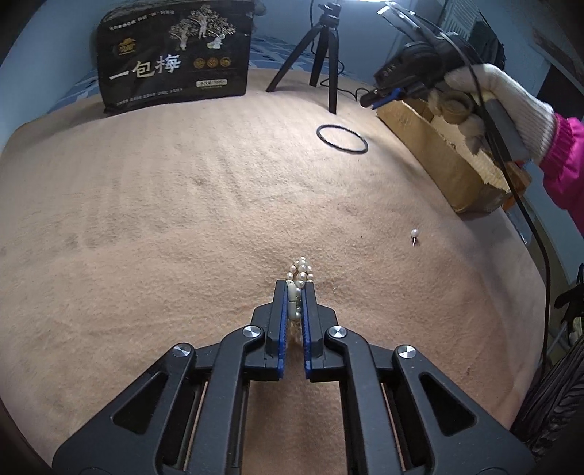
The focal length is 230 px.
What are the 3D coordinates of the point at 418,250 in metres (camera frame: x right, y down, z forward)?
(0.118, 0.019, 0.188)

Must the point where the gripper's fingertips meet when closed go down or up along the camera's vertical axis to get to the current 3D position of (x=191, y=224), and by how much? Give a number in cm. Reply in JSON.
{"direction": "up", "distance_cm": 3.9}

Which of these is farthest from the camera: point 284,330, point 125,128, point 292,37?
point 292,37

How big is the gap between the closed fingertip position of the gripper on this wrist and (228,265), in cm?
4.5

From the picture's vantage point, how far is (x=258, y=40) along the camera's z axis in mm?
893

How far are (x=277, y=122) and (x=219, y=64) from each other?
5.54 inches

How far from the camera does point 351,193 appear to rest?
0.693ft

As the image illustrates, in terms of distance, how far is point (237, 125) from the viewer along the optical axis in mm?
243

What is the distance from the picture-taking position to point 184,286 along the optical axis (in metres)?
0.13

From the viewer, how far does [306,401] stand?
0.331 ft

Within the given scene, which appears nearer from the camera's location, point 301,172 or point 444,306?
point 444,306

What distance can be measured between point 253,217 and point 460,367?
219 millimetres

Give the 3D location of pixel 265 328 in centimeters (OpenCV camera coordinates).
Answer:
(-1.1, 3.9, 8.3)

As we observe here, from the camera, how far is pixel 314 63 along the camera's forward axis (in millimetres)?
357

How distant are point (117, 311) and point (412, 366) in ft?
0.51

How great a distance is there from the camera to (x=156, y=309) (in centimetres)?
11.2

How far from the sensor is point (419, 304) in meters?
0.15

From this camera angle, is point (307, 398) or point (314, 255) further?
point (314, 255)

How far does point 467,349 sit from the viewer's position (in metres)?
0.14

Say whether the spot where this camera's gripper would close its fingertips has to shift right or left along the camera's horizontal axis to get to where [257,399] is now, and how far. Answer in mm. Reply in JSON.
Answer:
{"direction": "left", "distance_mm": 19}

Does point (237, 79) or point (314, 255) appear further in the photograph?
point (237, 79)

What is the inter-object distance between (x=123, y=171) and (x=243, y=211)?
13.2 centimetres

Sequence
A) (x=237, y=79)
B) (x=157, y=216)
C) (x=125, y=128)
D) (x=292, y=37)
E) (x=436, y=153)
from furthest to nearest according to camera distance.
(x=292, y=37) → (x=237, y=79) → (x=436, y=153) → (x=125, y=128) → (x=157, y=216)

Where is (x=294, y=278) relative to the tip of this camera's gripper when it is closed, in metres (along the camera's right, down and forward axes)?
(0.001, -0.005, 0.008)

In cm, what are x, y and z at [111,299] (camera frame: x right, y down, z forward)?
(-11.7, 4.5, 10.5)

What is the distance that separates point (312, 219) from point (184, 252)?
101 mm

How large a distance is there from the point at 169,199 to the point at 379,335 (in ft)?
0.62
